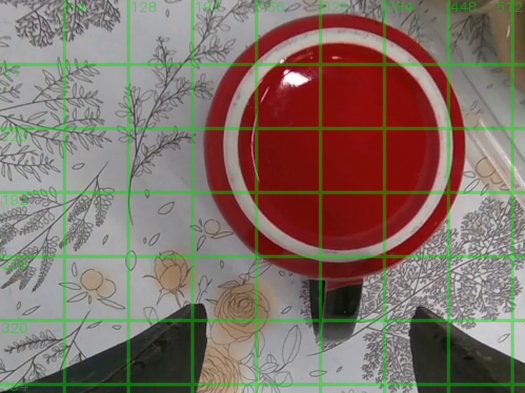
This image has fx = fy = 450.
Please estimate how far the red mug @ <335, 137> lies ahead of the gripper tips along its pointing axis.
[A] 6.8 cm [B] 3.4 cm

[B]

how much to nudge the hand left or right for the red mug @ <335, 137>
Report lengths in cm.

Right: 0.9 cm.

